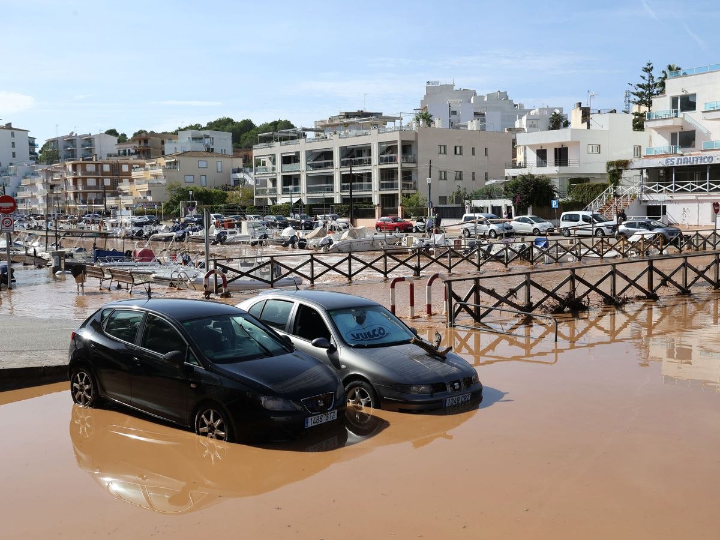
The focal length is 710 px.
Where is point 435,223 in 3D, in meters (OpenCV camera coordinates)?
(6.00, -3.68, 55.81)

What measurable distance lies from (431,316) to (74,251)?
102 ft

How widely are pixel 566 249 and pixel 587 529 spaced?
29214 mm

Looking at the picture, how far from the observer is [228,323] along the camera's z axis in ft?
28.2

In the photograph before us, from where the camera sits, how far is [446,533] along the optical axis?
220 inches

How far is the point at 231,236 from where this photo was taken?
5619 centimetres

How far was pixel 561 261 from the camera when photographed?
33.1m

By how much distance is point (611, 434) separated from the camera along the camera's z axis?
803cm

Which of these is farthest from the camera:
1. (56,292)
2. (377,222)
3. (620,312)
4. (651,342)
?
(377,222)

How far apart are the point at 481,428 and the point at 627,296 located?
44.4 feet

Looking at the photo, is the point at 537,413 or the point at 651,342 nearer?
the point at 537,413

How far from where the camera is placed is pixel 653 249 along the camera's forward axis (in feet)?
120

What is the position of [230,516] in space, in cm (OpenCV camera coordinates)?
(-109, 207, 592)

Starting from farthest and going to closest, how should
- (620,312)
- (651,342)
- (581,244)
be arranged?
(581,244)
(620,312)
(651,342)

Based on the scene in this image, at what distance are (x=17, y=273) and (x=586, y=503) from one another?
124 feet

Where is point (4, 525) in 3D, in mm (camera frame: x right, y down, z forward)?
(-2922, 2098, 5801)

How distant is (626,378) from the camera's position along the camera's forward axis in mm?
10812

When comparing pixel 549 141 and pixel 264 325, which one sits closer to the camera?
pixel 264 325

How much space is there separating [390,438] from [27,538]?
3853 mm

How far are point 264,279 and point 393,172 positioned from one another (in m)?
51.8

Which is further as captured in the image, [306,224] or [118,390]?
[306,224]

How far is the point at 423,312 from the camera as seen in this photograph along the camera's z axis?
17.6m

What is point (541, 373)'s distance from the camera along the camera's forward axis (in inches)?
445
